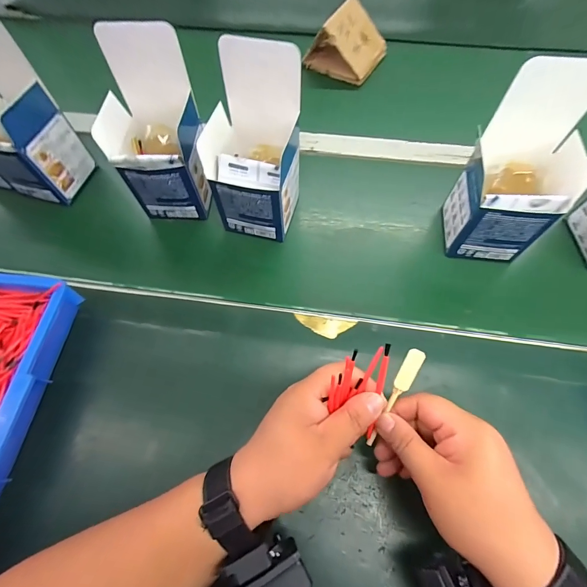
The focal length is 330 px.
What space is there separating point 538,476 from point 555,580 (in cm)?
12.8

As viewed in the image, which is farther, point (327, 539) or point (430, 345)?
point (430, 345)

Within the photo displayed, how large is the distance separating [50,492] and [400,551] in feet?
1.105

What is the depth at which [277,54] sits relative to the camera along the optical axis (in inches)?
11.86

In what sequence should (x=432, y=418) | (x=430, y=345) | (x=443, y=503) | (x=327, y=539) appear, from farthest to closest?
(x=430, y=345), (x=327, y=539), (x=432, y=418), (x=443, y=503)

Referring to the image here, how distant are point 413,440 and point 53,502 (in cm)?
35.2

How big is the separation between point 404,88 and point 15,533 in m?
0.782

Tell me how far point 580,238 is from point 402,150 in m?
0.253

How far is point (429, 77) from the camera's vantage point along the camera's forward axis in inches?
22.12

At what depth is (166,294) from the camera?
422 millimetres

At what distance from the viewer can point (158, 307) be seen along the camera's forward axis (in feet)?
1.354

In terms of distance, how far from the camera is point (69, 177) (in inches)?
17.54

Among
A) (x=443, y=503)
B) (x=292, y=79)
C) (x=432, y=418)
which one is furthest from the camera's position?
(x=292, y=79)

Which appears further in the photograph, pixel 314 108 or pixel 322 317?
pixel 314 108

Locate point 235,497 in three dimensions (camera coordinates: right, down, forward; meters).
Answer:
(-0.040, 0.141, 0.226)

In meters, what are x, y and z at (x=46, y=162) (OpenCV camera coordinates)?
(-0.309, -0.164, 0.409)

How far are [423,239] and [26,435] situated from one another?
48.9 cm

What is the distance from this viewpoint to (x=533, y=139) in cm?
33.4

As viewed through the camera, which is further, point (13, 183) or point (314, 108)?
point (314, 108)

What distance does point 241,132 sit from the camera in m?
0.376

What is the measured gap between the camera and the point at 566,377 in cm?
33.5

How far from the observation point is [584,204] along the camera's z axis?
1.290 feet

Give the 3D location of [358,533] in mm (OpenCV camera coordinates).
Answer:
(57, 210, 287)
